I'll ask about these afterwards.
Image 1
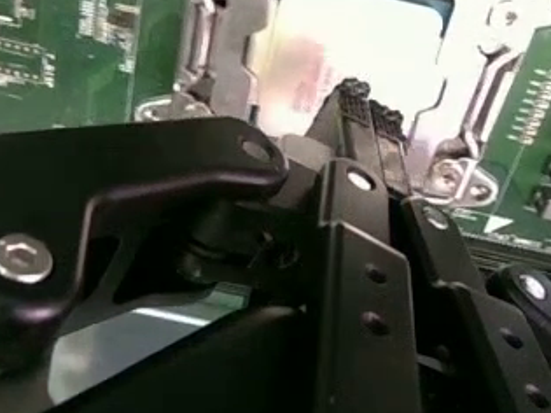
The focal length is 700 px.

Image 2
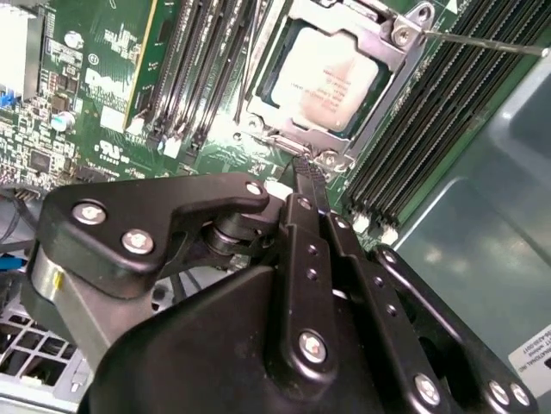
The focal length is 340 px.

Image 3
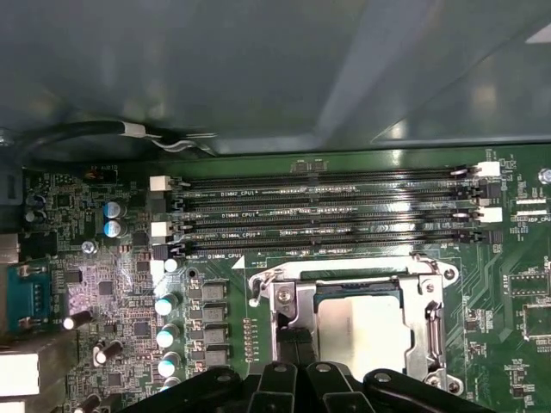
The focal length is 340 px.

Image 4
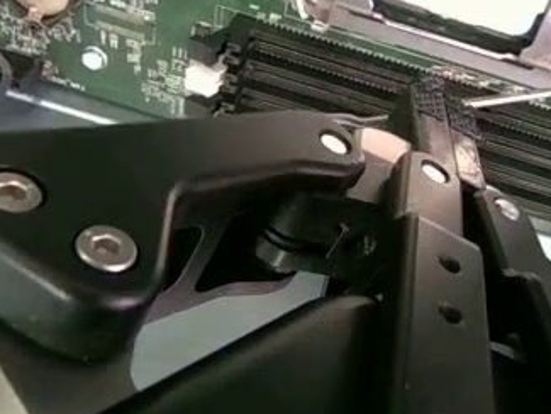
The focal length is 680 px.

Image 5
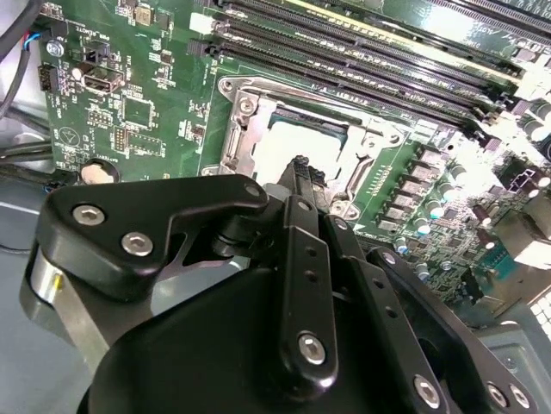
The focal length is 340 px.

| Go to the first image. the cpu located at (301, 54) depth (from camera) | 0.17 meters |
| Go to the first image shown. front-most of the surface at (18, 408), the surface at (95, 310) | the surface at (18, 408) |
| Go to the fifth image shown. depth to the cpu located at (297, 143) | 0.18 meters |
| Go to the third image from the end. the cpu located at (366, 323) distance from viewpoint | 0.16 meters |
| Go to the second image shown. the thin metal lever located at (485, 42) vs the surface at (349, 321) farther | the thin metal lever located at (485, 42) |
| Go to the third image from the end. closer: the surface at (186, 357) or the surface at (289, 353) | the surface at (289, 353) |
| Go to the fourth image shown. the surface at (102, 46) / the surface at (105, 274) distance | 0.15 meters |
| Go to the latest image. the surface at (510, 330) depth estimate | 0.21 meters |
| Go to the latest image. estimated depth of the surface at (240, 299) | 0.08 meters |
